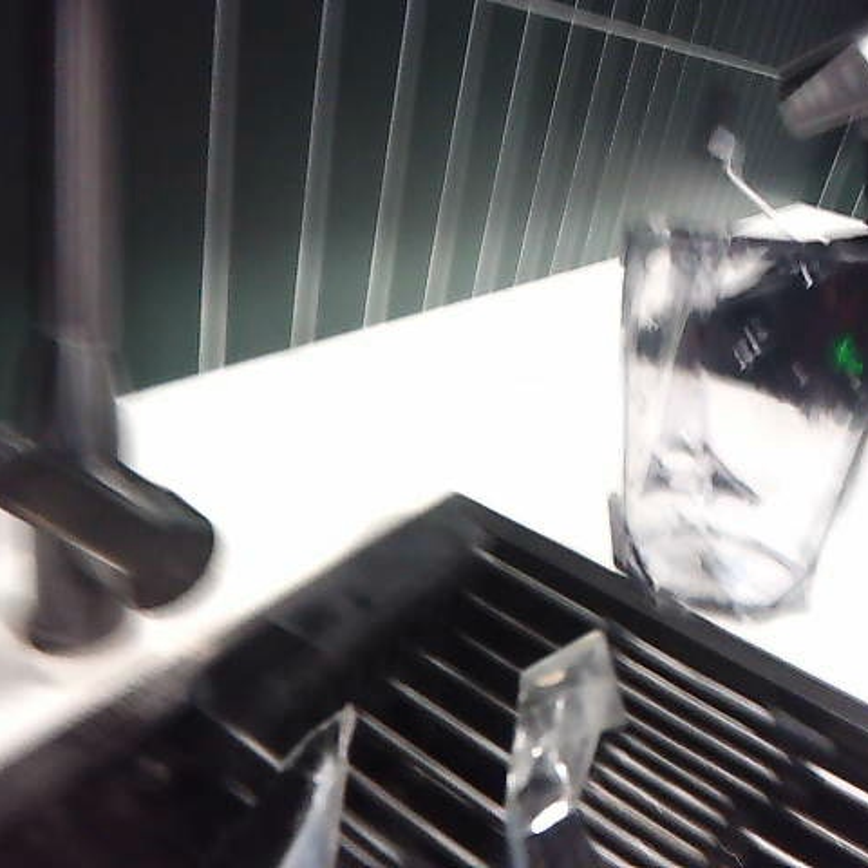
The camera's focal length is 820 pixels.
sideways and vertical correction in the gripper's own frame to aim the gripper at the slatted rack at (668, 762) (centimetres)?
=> Go 10.0 cm right and 30.6 cm down.
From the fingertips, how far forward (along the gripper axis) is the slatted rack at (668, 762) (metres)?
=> About 0.254 m along the axis.
